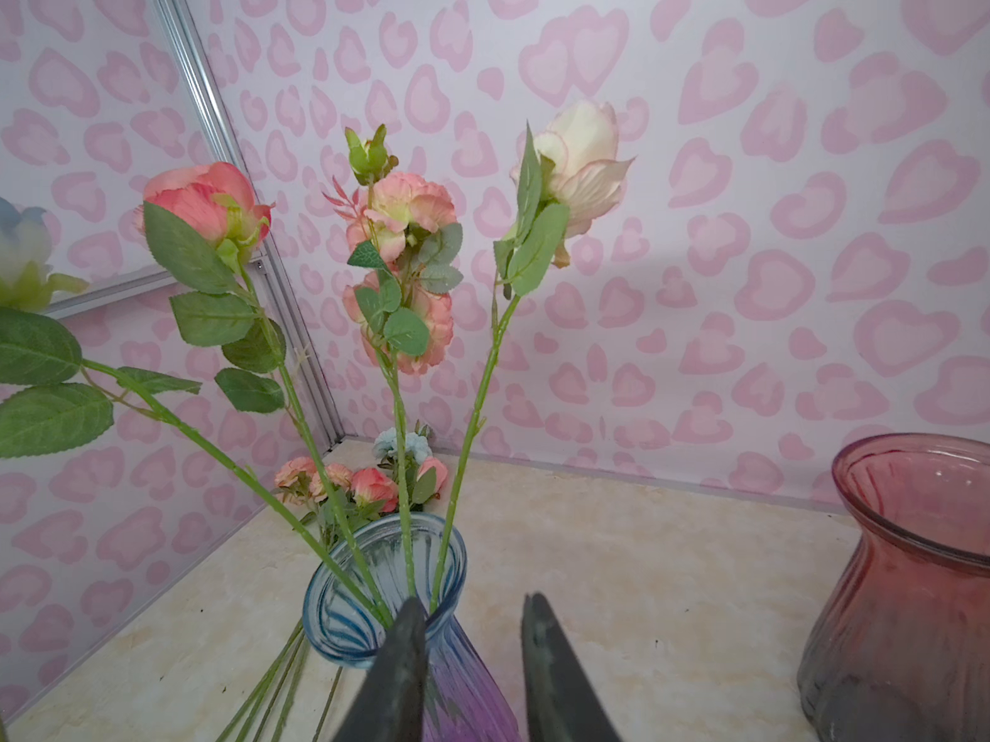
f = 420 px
<question>Does the red vase near (967,513) appear somewhere other than right of the photo's centre?</question>
<answer>no</answer>
<question>If you nudge a selection box from the pink rose near (208,194) to the purple vase near (468,715) on this image using arrow keys, do you press left or right?</question>
<answer>right</answer>
<question>Trimming one side off the image so that the pink rose near (208,194) stays in, which side goes, the right or left?</question>
<answer>right</answer>
<question>Gripper's trailing side when heading for the red vase near (967,513), camera view: left or right?</question>
<answer>left</answer>
